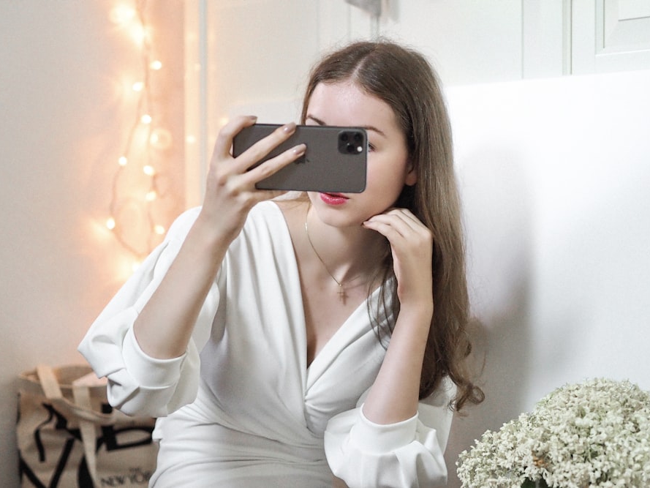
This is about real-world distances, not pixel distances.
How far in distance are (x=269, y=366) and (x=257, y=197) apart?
12.5 inches

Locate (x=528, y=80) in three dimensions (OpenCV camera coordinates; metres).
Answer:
(0.29, -0.24, 1.05)

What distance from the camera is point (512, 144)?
1.06 m

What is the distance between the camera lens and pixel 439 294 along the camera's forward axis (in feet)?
3.35

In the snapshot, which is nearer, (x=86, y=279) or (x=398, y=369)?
(x=398, y=369)

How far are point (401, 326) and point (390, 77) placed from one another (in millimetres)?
329

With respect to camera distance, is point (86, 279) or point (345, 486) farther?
point (86, 279)

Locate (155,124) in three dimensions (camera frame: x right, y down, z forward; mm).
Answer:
(-467, -328, 1979)

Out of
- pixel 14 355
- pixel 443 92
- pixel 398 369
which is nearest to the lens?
pixel 398 369

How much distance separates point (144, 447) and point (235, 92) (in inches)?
38.6

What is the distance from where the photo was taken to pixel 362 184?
2.66ft

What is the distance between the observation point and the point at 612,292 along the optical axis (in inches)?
38.0

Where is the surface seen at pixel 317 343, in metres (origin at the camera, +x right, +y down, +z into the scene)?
(-0.01, 0.15, 1.05)

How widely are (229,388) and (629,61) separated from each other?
1.20 metres

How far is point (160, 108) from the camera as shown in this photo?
200 centimetres

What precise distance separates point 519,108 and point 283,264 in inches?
16.3

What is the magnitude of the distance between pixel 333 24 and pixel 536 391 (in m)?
1.22

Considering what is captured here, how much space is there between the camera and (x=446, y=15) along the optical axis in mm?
1789

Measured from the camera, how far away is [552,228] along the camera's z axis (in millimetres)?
1026

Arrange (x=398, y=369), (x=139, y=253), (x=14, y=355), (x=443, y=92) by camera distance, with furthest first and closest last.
(x=139, y=253)
(x=14, y=355)
(x=443, y=92)
(x=398, y=369)

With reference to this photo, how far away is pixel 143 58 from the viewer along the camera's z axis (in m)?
1.93

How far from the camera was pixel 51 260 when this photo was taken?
5.39 ft
